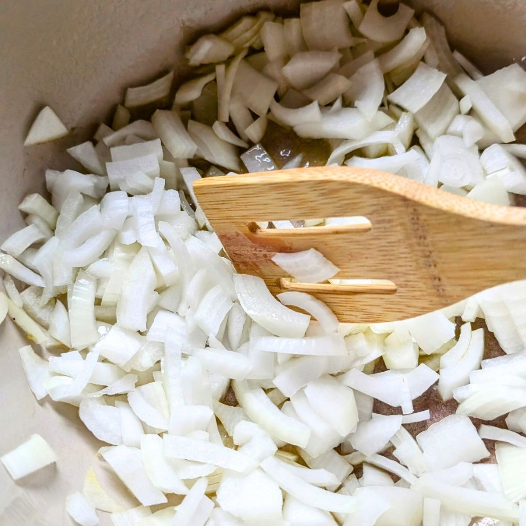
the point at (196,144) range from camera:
0.342 metres
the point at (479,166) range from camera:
0.332 metres
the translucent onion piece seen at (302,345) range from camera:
0.302 metres
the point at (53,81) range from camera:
0.319 metres
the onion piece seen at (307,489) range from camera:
0.292 metres
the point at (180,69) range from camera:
0.344 metres
